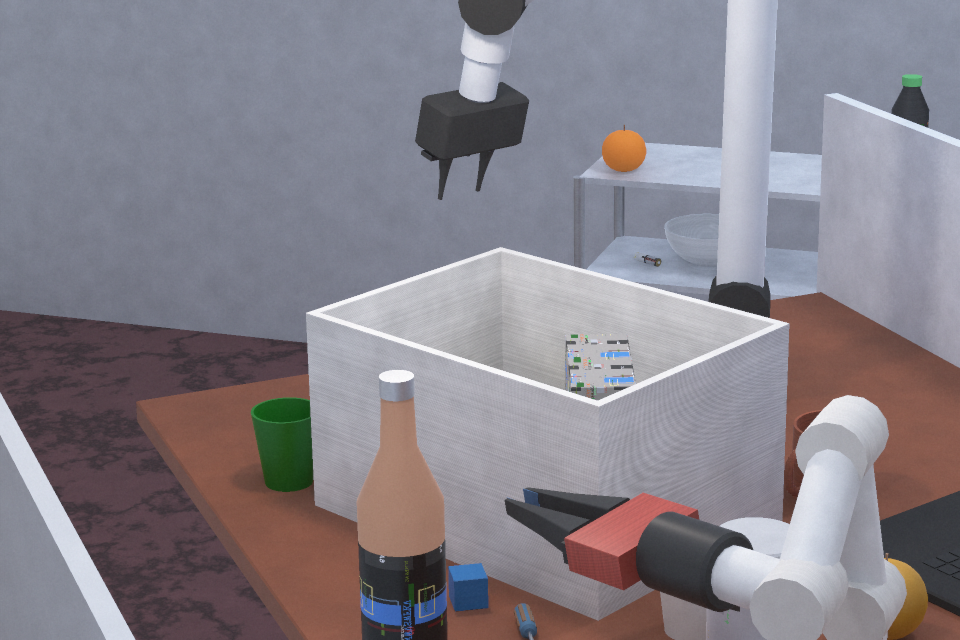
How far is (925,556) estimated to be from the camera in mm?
2057

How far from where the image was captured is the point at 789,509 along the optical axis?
2195mm

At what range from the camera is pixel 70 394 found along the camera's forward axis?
4735 millimetres

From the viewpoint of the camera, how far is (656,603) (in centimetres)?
199.7

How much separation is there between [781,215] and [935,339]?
75.85 inches

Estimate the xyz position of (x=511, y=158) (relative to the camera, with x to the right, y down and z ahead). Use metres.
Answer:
(0.072, -0.368, 4.700)

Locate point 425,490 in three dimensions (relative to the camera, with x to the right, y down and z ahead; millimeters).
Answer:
(-47, 146, 1761)

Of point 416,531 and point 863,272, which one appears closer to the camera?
point 416,531

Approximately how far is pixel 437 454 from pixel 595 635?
256mm

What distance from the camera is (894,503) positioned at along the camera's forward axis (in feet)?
7.235

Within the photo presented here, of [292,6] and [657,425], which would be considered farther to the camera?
[292,6]

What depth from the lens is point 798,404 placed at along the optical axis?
247.7 centimetres

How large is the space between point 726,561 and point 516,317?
2.633ft

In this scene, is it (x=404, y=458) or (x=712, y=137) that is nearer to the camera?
(x=404, y=458)

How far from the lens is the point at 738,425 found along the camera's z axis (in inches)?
81.47

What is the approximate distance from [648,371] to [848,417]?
2.063 feet

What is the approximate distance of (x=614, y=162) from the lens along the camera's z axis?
3271mm
